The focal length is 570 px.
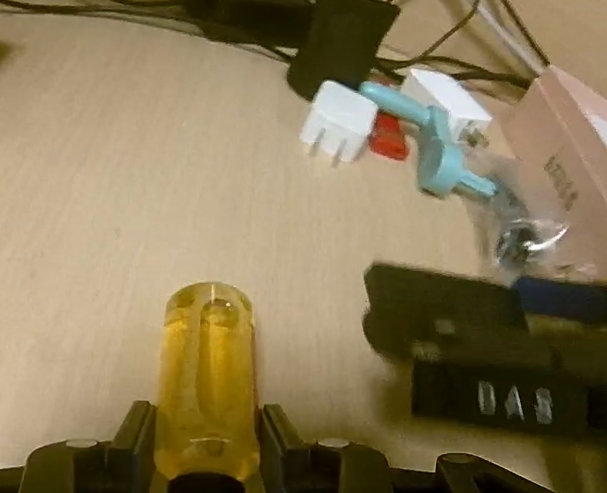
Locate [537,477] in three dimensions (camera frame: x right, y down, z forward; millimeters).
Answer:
(103, 94, 215)

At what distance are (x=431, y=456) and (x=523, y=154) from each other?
0.275 metres

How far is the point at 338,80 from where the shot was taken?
0.334 meters

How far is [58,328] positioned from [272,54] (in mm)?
257

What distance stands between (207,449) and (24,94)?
8.38 inches

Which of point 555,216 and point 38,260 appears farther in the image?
point 555,216

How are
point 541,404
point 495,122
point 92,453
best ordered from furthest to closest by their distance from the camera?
point 495,122 > point 541,404 > point 92,453

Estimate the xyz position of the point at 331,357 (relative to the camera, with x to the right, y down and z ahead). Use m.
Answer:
(0.011, 0.042, 0.217)

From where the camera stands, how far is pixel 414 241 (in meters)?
0.288

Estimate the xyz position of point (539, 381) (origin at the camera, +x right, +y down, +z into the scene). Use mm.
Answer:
(62, 33, 137)

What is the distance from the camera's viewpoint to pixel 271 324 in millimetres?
216

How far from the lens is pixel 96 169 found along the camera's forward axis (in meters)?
0.237

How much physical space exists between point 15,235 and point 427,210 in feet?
0.694

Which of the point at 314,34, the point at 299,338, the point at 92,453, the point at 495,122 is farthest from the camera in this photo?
the point at 495,122

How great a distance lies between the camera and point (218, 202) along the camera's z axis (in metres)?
0.251

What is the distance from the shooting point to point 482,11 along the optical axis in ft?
1.364

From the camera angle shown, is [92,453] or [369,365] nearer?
[92,453]

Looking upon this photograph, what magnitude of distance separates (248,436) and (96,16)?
0.303 m

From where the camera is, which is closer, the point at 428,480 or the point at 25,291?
the point at 428,480

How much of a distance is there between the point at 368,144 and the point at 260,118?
0.216ft

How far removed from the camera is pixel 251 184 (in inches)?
10.57

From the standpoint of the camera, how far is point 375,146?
0.330 meters

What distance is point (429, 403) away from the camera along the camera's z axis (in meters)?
0.149
